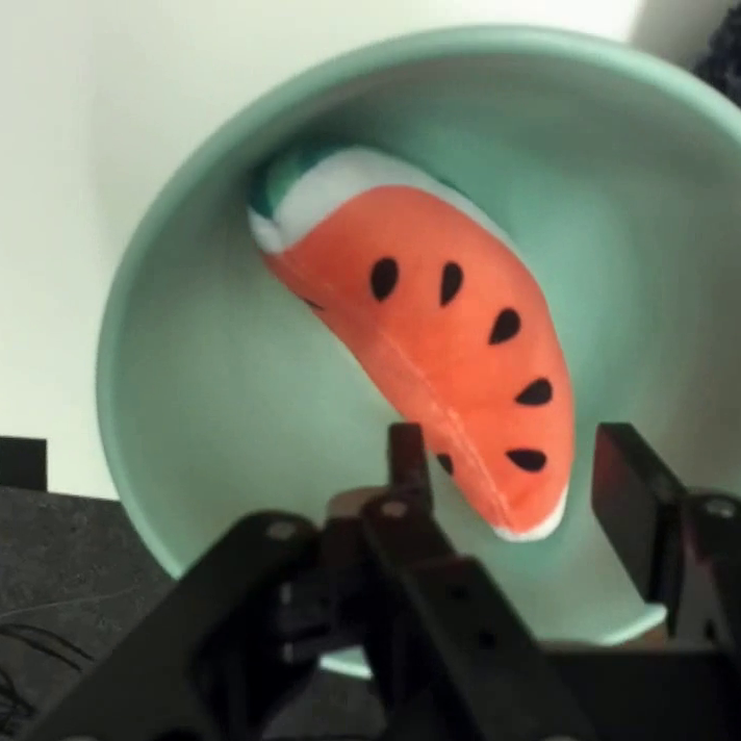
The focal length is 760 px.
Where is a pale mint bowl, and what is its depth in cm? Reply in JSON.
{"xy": [145, 313], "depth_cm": 16.8}
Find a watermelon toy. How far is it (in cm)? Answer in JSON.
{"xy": [446, 313], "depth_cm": 19.3}
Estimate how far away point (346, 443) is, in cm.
24.4
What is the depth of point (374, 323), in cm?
19.2
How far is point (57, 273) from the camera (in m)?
0.242
